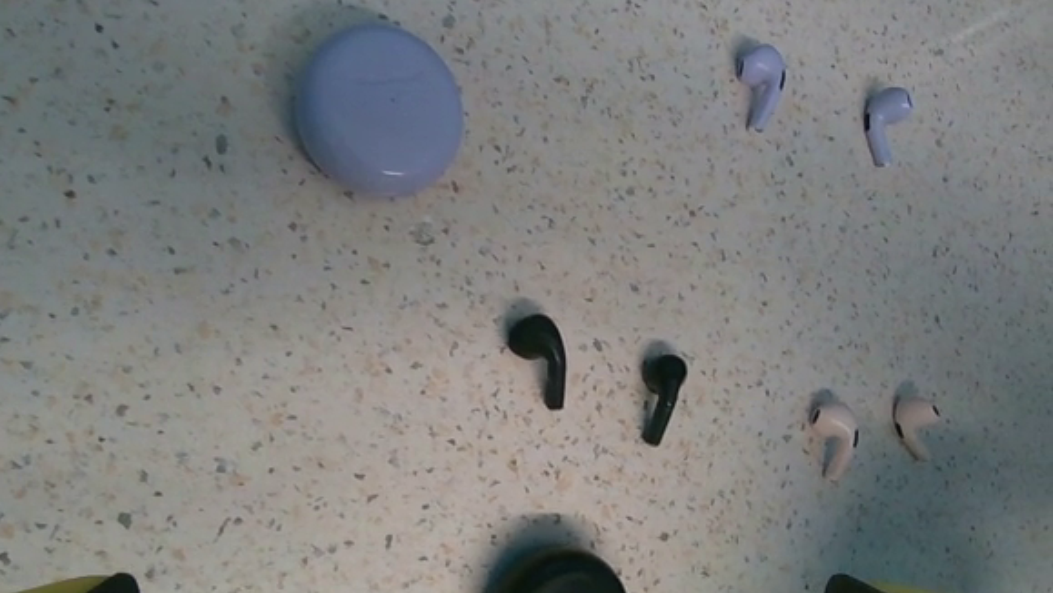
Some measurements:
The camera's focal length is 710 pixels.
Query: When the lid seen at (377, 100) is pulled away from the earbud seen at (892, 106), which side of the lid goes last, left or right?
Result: right
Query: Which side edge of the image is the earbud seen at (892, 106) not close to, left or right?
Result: left
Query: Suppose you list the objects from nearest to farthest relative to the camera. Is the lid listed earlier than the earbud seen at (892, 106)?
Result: yes
